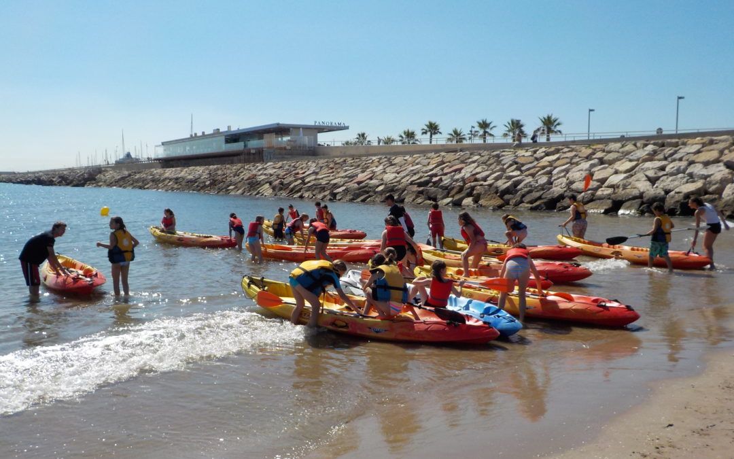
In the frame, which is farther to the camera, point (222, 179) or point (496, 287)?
point (222, 179)

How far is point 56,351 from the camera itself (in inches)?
326

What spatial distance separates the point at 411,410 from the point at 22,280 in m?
11.7

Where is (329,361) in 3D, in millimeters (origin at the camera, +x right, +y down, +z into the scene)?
(-512, 1790, 7801)

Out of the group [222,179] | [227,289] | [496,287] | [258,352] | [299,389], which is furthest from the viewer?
[222,179]

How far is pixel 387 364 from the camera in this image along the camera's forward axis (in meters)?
7.65

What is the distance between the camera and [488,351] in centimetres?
813

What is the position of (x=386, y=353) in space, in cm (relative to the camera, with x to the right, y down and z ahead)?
(27, 175, 811)

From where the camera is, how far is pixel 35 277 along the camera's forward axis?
1132 cm

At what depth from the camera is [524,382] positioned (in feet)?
22.2

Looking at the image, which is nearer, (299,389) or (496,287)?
(299,389)

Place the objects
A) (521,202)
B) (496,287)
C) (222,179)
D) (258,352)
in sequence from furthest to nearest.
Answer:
(222,179) → (521,202) → (496,287) → (258,352)

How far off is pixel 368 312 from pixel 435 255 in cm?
635

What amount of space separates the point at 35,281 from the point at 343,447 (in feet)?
29.0

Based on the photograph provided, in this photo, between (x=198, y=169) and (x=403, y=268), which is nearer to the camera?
(x=403, y=268)

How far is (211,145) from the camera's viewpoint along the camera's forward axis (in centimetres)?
7738

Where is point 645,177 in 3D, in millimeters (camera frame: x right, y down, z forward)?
(14605, -2746, 30156)

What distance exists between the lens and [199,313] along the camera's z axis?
10.6m

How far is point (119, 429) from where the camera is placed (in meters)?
5.74

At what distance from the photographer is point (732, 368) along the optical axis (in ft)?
22.3

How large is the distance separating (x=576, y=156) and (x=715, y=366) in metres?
32.0

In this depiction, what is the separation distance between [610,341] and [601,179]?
25.8 meters

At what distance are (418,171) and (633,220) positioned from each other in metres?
20.1
